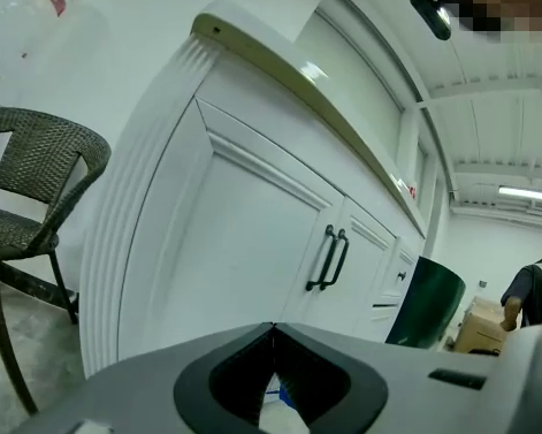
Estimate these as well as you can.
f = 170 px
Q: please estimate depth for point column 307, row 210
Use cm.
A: It's about 28 cm away.
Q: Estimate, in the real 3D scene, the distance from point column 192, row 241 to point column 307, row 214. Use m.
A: roughly 0.18 m
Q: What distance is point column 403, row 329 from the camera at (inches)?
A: I'd say 27 in.
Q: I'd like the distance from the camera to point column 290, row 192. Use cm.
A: Somewhere near 26 cm.
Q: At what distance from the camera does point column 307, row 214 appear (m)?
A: Its depth is about 0.28 m.
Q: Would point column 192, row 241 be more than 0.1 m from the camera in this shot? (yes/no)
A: yes
